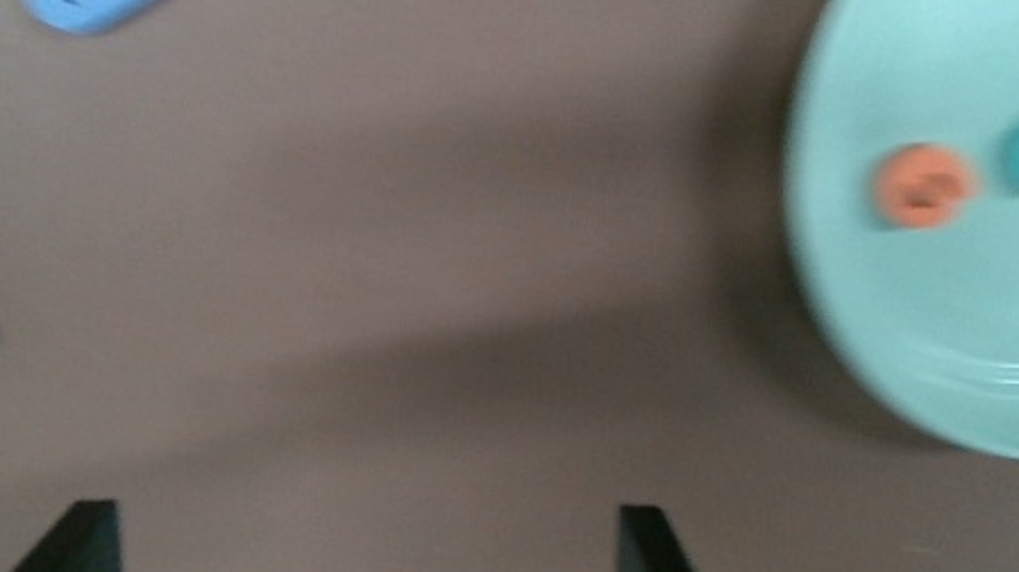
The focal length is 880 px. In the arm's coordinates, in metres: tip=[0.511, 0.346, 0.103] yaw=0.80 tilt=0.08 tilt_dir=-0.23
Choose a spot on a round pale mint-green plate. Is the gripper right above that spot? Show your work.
Round pale mint-green plate: at (997, 1)
Going straight down, the gripper lands at: (381, 334)
Error right in the picture ≈ 0.183 m
Error up in the picture ≈ 0.100 m
Picture right, in the arm's axes = (cos(yaw), sin(yaw)) = (cos(0.80), sin(0.80)) = (0.697, 0.717)
Picture up, in the arm's axes = (-sin(yaw), cos(yaw)) = (-0.717, 0.697)
Move = error right × picture right + error up × picture up = 0.183 × (0.697, 0.717) + 0.100 × (-0.717, 0.697) = (0.056, 0.201) m
Target = tip + move = (0.511, 0.346) + (0.056, 0.201) = (0.567, 0.547) m
Length of the move = √(0.056² + 0.201²) = 0.209 m
Lined up (within 0.02 m)? 0.209 ≥ 0.02, so no
